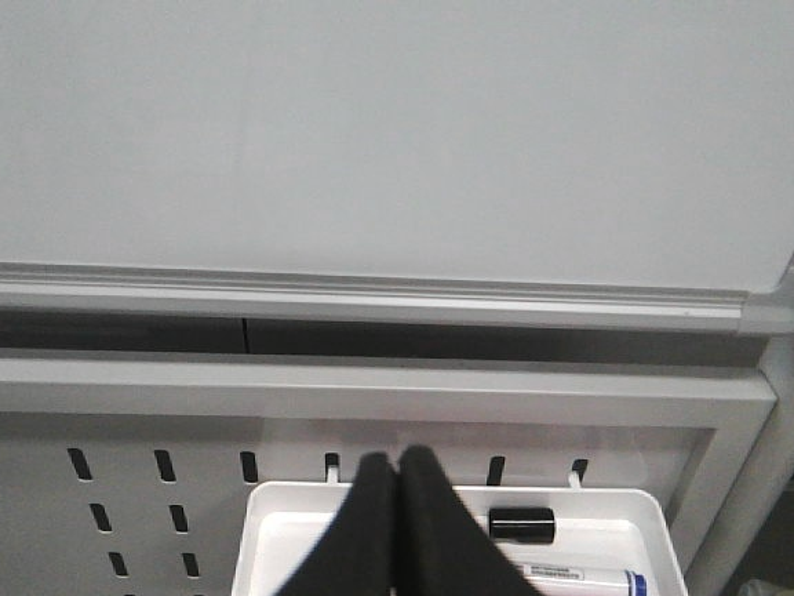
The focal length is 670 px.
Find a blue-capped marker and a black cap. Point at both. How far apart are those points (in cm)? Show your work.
Blue-capped marker: at (583, 575), depth ≈ 30.8 cm
Black cap: at (521, 524), depth ≈ 32.3 cm
Difference across the image ≈ 3.1 cm
Depth difference = 32.3 - 30.8 = 1.5 cm
Total distance = sqrt(difference across the image^2 + depth difference^2) = sqrt(3.1^2 + 1.5^2) = 3.4 cm
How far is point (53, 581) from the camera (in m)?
0.376
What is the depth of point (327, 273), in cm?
25.0
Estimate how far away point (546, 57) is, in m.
0.205
